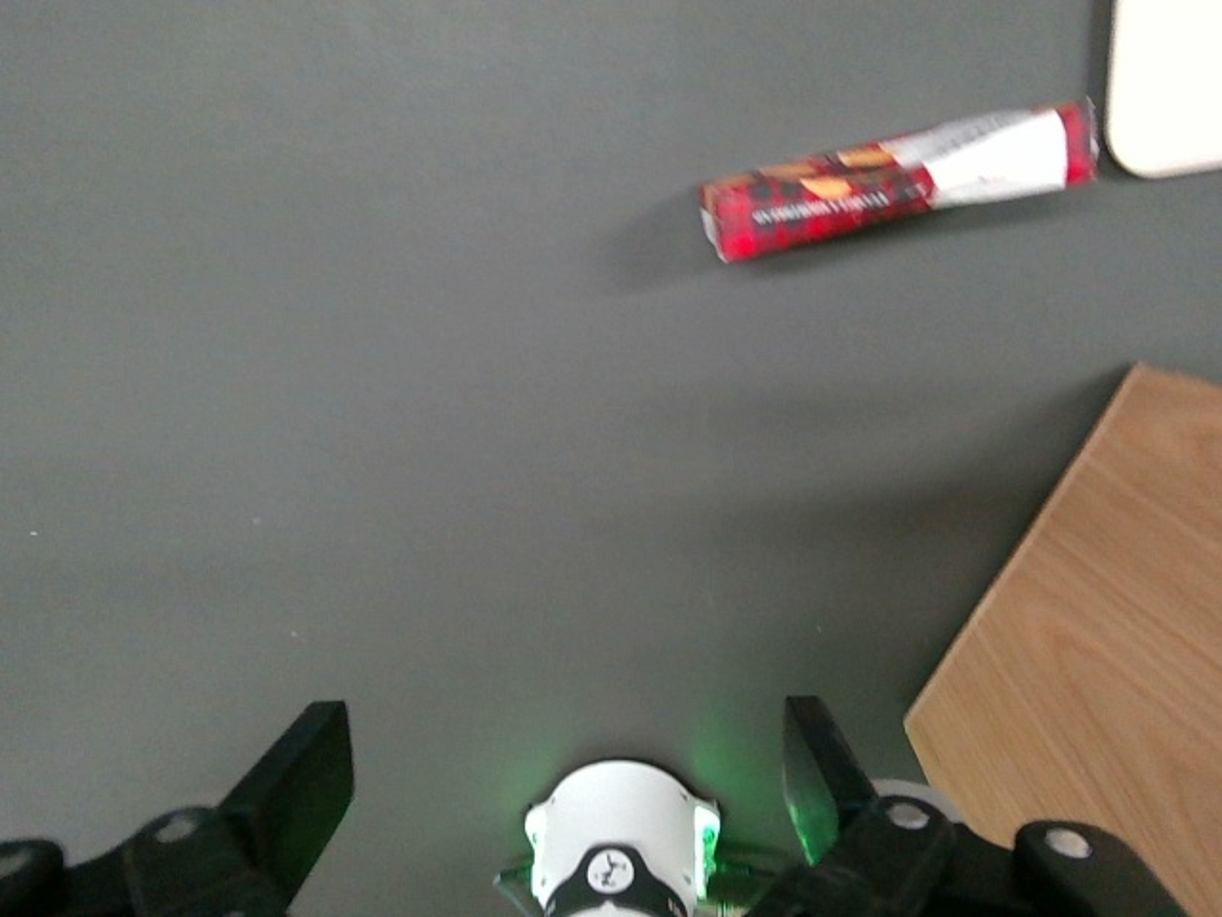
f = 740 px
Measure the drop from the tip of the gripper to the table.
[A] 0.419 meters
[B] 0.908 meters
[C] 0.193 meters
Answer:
[A] 0.419 meters
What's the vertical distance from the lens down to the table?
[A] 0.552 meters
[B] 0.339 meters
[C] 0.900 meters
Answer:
[A] 0.552 meters
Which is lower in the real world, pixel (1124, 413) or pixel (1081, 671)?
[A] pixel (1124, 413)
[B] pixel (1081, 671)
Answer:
[A] pixel (1124, 413)
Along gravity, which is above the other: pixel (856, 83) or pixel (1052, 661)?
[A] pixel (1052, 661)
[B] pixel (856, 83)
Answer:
[A] pixel (1052, 661)
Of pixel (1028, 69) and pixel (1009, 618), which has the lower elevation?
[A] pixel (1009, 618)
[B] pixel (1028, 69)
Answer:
[B] pixel (1028, 69)
